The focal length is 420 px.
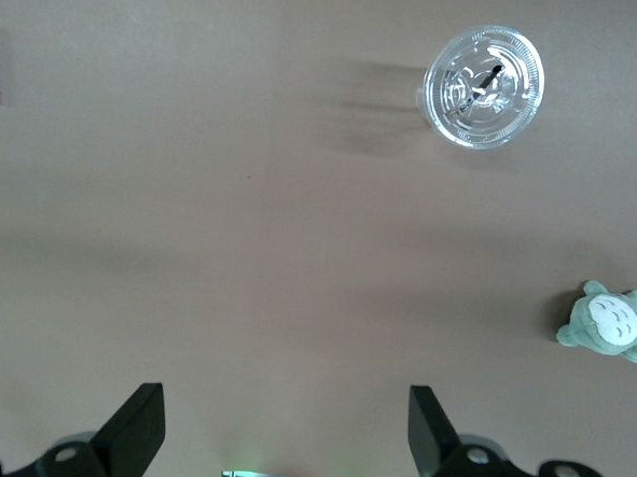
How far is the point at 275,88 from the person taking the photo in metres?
0.486

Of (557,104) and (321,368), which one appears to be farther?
(321,368)

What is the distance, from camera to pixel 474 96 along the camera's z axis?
1.140ft

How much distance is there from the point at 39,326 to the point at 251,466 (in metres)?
0.368

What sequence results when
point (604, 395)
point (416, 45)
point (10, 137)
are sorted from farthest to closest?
1. point (604, 395)
2. point (10, 137)
3. point (416, 45)

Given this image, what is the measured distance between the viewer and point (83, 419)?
0.613 m

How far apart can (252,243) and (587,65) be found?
445 millimetres

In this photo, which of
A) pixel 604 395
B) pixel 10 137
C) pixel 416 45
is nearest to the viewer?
pixel 416 45

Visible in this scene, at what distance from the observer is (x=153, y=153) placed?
508 mm

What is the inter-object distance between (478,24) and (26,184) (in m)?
0.575

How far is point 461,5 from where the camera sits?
1.504 feet

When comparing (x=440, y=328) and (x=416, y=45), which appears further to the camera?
(x=440, y=328)

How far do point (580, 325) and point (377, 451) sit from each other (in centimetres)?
33.2

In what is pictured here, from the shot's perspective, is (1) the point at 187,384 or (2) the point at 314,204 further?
(1) the point at 187,384

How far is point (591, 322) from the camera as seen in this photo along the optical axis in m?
0.491

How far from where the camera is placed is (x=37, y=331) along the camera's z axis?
576 millimetres

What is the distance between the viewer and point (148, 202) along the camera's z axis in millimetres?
525

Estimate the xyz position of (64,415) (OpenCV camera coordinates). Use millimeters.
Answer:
(-379, 263, 612)

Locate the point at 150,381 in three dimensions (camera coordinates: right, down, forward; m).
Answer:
(-0.241, 0.206, 0.593)

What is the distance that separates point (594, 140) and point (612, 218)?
0.102 m

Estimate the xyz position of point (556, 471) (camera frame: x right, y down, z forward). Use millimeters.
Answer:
(56, 55, 96)

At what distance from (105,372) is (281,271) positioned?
301mm

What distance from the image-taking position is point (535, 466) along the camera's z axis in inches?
24.14
